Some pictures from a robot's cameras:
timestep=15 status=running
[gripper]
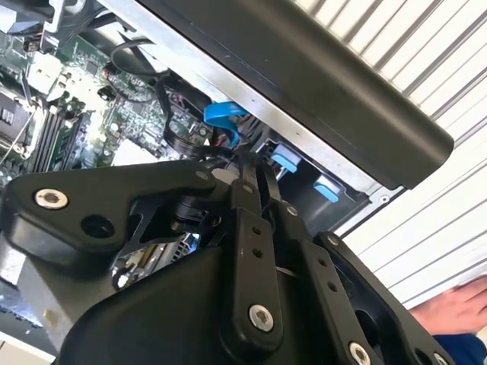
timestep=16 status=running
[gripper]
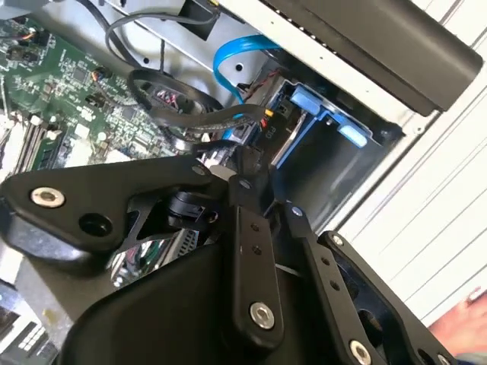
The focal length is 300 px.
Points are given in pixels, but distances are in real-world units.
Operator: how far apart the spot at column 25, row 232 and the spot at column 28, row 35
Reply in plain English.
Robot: It comes to 0.307 m.
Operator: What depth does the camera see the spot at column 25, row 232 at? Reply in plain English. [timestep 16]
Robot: Estimated at 0.064 m.
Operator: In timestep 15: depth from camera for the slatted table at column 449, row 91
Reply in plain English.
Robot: The depth is 0.280 m.
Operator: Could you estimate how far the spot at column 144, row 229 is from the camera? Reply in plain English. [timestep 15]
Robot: The spot at column 144, row 229 sits about 0.098 m away.
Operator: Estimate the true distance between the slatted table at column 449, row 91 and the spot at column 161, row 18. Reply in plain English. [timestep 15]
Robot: ~0.273 m
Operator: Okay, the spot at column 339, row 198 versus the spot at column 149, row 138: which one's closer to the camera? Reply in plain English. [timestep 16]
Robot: Closer: the spot at column 339, row 198
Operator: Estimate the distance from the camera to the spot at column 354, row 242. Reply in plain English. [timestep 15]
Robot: Depth: 0.394 m.
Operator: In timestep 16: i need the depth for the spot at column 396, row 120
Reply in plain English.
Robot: I'd say 0.151 m.
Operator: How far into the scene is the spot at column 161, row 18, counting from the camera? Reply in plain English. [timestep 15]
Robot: Approximately 0.136 m.
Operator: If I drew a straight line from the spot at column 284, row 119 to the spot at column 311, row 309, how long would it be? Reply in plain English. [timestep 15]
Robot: Around 0.096 m, point to point.
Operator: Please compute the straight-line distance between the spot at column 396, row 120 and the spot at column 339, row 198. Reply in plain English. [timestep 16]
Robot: Approximately 0.057 m.
